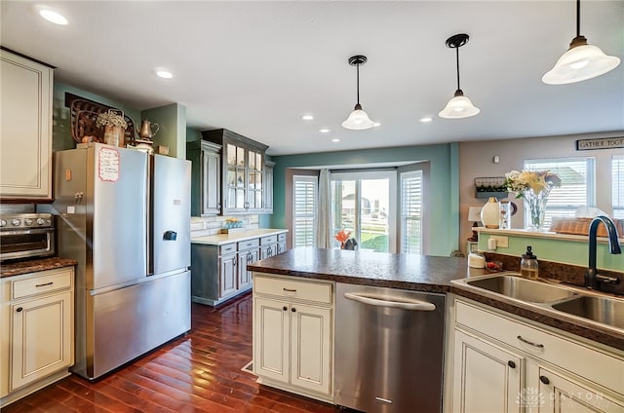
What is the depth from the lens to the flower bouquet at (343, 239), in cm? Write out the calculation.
Opposite edges: (342, 229), (342, 249)
True size across the line of sight ≈ 24.2 cm
Size in the image = 249 − 229 = 20 px
Focal length ≈ 270 px
Distance = focal length × true size ÷ size in the image = 270 × 24.2 ÷ 20 = 326.7 cm
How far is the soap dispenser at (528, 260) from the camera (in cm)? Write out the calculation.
Opposite edges: (529, 245), (529, 278)
True size across the line of sight ≈ 20.8 cm
Size in the image = 278 − 245 = 33 px
Distance = focal length × true size ÷ size in the image = 270 × 20.8 ÷ 33 = 170.2 cm
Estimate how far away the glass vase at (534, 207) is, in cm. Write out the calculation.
Opposite edges: (547, 188), (539, 230)
True size across the line of sight ≈ 29.0 cm
Size in the image = √((547 − 539)² + (230 − 188)²) = 43 px
Distance = focal length × true size ÷ size in the image = 270 × 29.0 ÷ 43 = 182.1 cm
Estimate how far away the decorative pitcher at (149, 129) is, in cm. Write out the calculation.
Opposite edges: (139, 129), (159, 129)
True size across the line of sight ≈ 20.5 cm
Size in the image = 159 − 139 = 20 px
Distance = focal length × true size ÷ size in the image = 270 × 20.5 ÷ 20 = 276.8 cm
